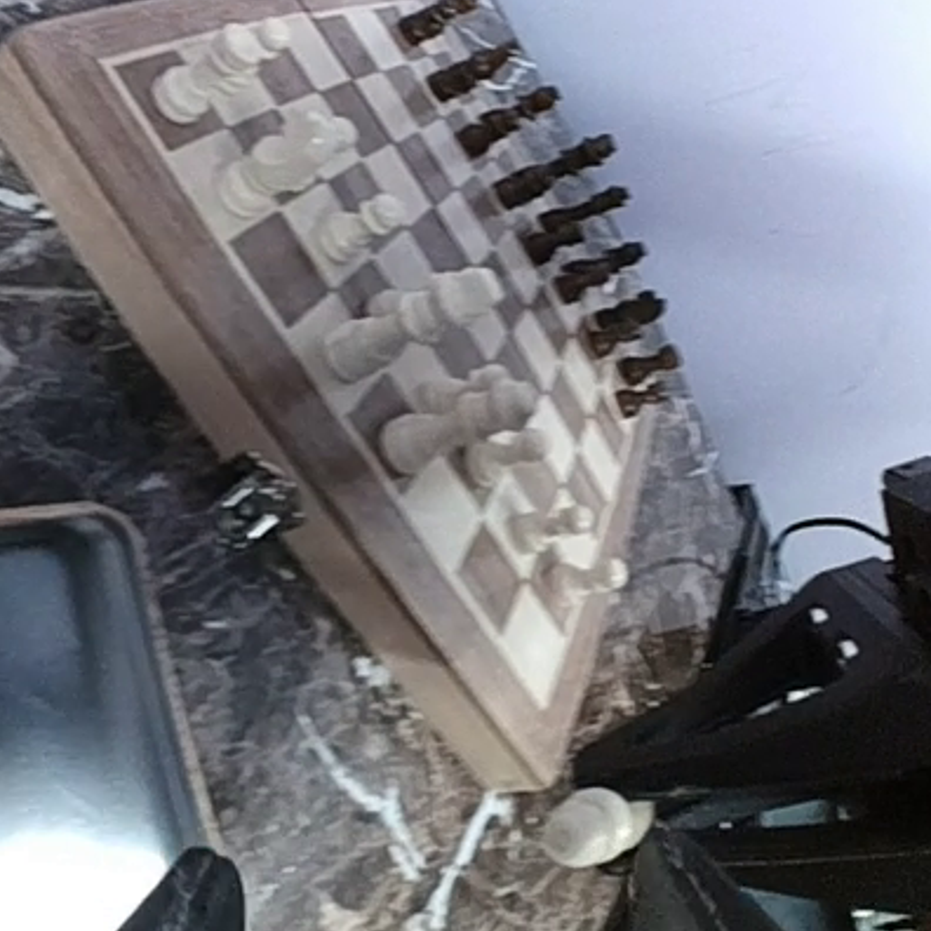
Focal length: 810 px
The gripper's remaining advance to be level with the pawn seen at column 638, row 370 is 349 millimetres.
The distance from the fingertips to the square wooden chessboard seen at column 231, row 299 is 161 millimetres.
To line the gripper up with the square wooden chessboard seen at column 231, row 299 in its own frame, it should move 54 millimetres to the left and 39 millimetres up.
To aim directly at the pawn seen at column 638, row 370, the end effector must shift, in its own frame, down.
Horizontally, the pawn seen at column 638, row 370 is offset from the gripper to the right.
